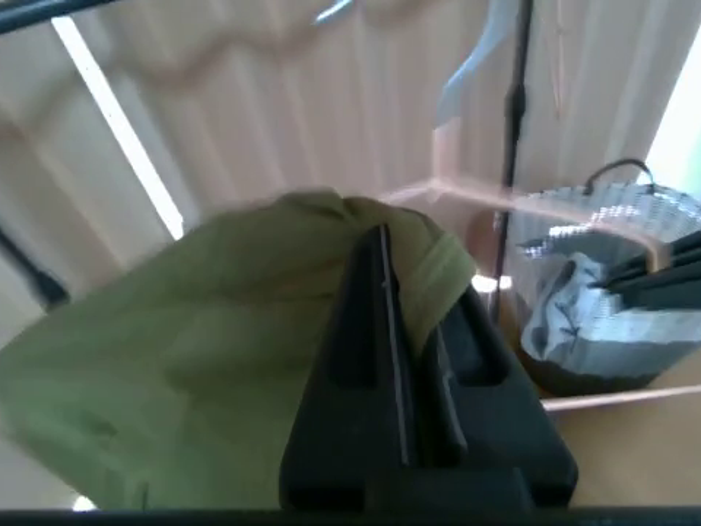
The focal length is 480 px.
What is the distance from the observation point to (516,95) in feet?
2.468

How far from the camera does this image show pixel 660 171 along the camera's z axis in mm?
1514

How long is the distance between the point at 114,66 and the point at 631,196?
1083mm

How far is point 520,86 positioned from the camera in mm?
741

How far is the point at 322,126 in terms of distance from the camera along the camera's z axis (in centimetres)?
85.4

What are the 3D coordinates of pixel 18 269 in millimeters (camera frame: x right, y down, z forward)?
(-384, 8, 564)

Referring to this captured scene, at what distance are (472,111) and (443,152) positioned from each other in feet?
0.336

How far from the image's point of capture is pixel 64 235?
784 millimetres

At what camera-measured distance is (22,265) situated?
0.565 metres

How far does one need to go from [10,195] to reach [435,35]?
2.383ft

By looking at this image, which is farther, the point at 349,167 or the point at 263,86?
the point at 349,167

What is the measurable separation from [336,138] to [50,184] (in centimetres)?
46.6

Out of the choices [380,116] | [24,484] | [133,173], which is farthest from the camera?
[24,484]

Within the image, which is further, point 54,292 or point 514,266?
point 514,266

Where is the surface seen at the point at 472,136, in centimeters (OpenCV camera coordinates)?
(26.8, -27.8, 105.3)

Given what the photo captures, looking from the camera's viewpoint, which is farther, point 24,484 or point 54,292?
point 24,484

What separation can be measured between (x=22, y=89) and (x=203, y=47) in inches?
9.28

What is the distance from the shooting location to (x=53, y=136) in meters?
0.677

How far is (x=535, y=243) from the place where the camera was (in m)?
1.204

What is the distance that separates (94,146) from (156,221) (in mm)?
155

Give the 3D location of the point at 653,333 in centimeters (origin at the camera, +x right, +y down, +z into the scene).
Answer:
(60.8, 14.2, 94.7)

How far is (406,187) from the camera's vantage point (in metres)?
1.058

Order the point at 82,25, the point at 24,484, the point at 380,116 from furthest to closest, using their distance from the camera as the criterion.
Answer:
the point at 24,484
the point at 380,116
the point at 82,25
